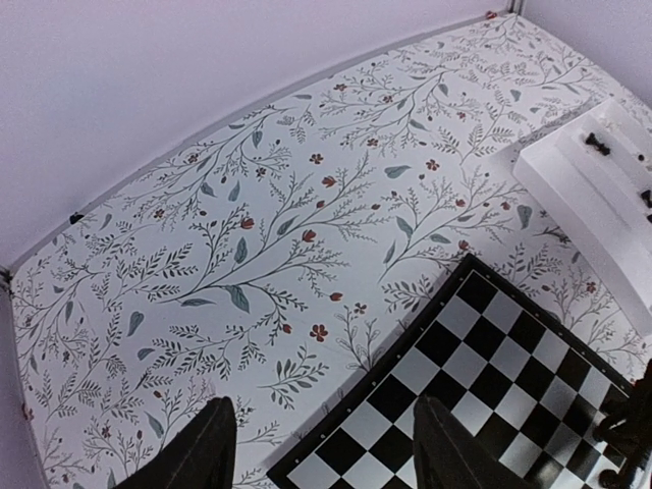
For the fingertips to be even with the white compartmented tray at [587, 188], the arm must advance 28.7 centimetres.
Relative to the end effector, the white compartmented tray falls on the right.
